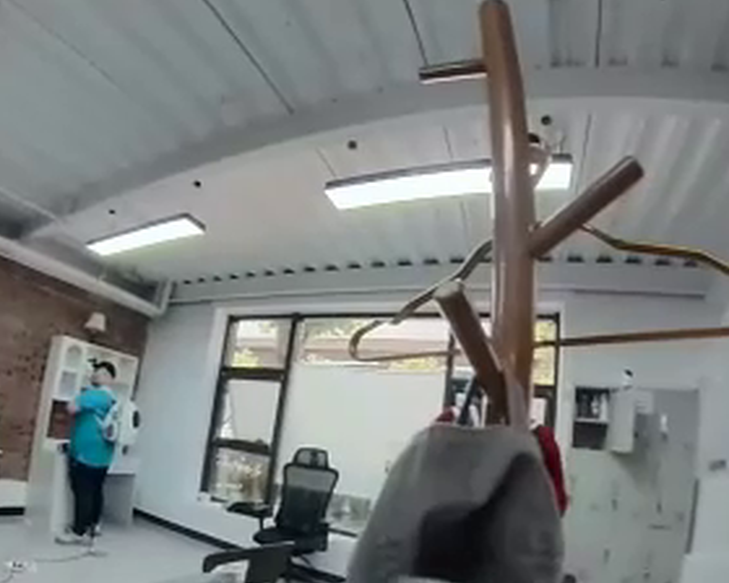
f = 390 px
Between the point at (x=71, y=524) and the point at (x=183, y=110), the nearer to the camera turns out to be the point at (x=183, y=110).
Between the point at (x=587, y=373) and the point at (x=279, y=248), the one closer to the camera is the point at (x=587, y=373).
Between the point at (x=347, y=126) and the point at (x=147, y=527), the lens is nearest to the point at (x=347, y=126).
